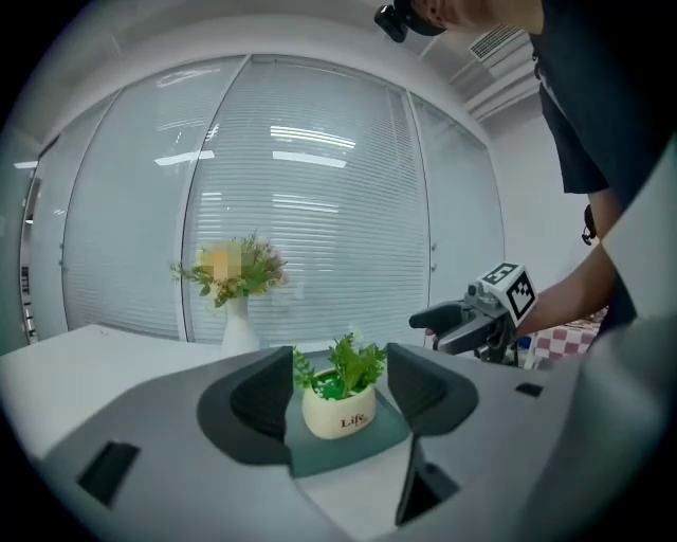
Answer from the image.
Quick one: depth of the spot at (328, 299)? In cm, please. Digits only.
58.8
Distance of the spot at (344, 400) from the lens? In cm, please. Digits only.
18.7
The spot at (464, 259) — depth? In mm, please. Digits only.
767
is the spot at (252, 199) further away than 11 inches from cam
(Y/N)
Y
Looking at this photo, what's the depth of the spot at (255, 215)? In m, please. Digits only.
0.500
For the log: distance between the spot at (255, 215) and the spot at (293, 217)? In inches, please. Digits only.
5.3
